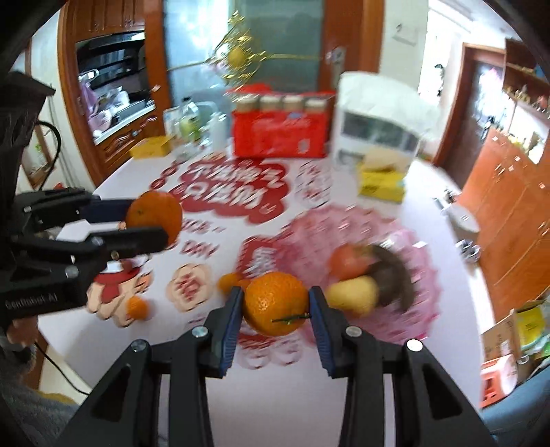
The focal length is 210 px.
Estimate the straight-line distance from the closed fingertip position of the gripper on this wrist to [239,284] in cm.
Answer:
18.2

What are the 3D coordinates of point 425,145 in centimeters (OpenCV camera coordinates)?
(224.2, -136.8, 234.5)

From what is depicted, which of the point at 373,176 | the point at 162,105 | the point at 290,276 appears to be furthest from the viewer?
the point at 162,105

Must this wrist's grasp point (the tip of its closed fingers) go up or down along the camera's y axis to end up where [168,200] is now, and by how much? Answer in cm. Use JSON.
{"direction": "up", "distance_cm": 6.1}

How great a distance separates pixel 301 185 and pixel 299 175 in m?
0.048

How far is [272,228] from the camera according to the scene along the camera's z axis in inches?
16.69

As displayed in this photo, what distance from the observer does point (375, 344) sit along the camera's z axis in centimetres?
6.7

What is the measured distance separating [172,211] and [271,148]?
531 mm

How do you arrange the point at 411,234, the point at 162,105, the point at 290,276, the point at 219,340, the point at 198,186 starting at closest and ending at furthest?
the point at 219,340 → the point at 290,276 → the point at 411,234 → the point at 198,186 → the point at 162,105

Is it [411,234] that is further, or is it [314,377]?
[411,234]

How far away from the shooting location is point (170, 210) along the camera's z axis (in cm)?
12.6

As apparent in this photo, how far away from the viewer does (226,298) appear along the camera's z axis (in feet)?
1.054

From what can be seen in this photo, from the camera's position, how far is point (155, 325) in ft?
0.918

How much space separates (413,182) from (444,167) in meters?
2.808

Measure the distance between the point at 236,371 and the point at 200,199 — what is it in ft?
1.280

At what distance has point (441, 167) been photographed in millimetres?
2321

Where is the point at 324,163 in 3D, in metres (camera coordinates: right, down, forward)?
(0.152, -0.225, 0.610)

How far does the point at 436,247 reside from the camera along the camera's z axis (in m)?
0.394

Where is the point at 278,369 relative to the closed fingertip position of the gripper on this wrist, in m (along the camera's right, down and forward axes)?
(0.003, 0.146, 0.120)

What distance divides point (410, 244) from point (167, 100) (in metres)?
0.958

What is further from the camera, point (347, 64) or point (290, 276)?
point (347, 64)

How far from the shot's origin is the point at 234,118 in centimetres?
53.0

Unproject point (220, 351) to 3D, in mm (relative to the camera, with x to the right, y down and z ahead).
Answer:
(-22, 44, 71)

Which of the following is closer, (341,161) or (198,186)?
(198,186)

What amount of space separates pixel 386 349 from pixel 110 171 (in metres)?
1.781

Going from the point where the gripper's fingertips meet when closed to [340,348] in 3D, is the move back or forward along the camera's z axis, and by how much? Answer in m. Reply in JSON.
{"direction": "back", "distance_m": 0.058}

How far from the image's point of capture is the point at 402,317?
26.1 cm
